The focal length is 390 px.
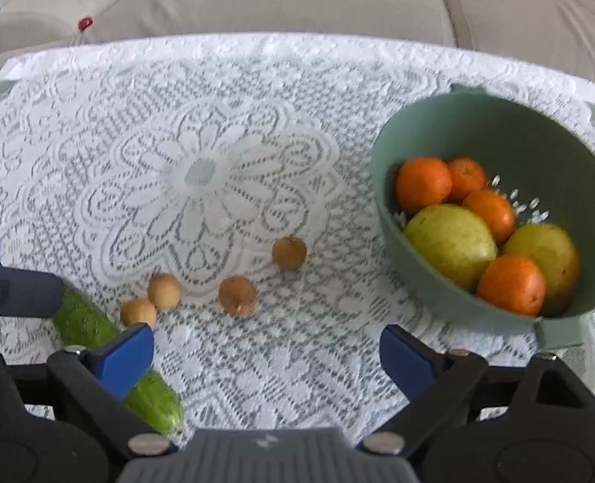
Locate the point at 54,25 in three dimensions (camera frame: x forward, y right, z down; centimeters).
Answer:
(66.9, -53.1, -48.2)

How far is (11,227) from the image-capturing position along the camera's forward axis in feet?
1.147

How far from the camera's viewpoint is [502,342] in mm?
260

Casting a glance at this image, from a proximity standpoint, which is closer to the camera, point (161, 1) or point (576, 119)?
point (576, 119)

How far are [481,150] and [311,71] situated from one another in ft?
0.791

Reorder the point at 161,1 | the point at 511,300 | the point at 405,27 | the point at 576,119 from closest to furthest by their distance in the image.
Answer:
the point at 511,300 < the point at 576,119 < the point at 405,27 < the point at 161,1

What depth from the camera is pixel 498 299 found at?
0.214 metres

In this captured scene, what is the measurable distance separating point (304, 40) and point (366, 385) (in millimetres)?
461

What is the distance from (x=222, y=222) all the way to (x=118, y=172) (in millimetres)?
141

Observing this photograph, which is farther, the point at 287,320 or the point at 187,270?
the point at 187,270

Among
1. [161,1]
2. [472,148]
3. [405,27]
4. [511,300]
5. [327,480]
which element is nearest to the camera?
[327,480]

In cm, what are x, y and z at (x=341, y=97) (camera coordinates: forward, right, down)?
(42.8, 5.1, -16.2)

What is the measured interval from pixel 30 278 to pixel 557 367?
0.175m

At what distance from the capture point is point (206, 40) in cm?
53.6

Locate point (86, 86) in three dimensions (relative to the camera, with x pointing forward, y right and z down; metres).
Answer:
(0.498, -0.307, -0.229)

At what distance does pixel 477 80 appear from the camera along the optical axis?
444mm

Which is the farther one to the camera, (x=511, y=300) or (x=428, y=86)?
(x=428, y=86)

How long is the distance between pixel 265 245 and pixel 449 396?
0.256 meters

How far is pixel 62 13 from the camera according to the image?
0.678m

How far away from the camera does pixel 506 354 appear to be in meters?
0.255

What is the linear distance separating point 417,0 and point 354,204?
0.524 metres

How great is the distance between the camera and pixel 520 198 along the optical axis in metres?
0.322

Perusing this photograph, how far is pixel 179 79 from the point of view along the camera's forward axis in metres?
0.477
